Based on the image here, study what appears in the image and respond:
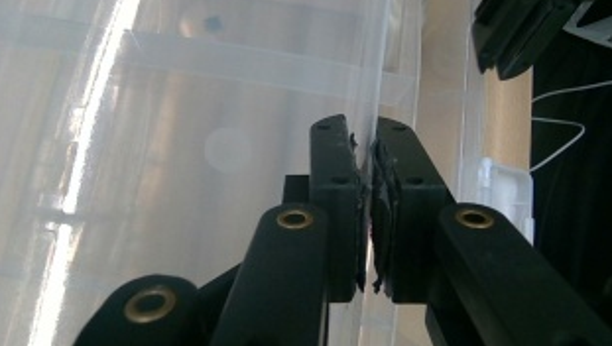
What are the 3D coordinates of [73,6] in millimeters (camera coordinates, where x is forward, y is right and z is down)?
(216, -116, -84)

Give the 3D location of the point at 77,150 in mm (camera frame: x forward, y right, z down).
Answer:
(208, -109, -11)

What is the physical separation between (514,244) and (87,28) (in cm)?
22.1

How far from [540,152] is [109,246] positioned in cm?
30.6

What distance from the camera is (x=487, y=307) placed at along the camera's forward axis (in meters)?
0.058

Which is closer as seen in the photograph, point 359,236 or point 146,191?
point 359,236

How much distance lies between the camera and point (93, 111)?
0.687 ft

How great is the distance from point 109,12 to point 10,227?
0.113 m

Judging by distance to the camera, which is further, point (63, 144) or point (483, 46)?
point (63, 144)

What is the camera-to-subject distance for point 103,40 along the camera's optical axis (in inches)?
8.42

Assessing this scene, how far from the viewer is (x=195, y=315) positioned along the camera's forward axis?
62mm

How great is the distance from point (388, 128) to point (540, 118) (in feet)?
0.920

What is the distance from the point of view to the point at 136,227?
206mm

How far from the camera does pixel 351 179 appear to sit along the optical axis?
8.8 centimetres

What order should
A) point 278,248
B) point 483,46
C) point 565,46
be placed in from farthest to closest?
1. point 565,46
2. point 483,46
3. point 278,248

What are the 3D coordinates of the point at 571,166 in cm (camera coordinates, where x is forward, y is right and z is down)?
(30.8, 19.8, -0.5)

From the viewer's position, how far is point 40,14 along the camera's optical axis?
0.216 metres

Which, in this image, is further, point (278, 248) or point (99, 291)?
point (99, 291)

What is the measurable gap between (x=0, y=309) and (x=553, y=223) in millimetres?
339

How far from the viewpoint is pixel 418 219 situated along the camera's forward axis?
0.274ft

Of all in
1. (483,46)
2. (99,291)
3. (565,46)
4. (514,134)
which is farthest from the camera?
(565,46)

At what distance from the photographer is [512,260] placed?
0.065 m

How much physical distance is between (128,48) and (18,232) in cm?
10.2
